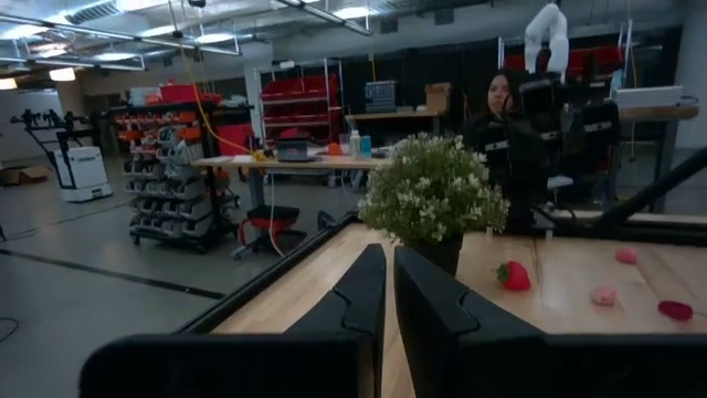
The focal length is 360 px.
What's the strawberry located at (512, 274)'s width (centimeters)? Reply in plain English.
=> About 3.7 centimeters.
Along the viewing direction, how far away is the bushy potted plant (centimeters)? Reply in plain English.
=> About 48.2 centimeters.
